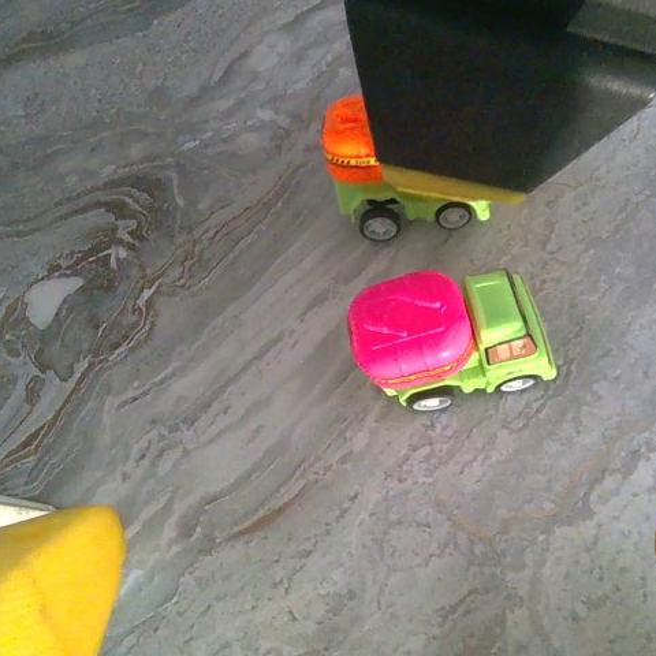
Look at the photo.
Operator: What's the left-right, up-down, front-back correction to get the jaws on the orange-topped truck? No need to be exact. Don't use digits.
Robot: zero centimetres left; four centimetres up; ten centimetres forward
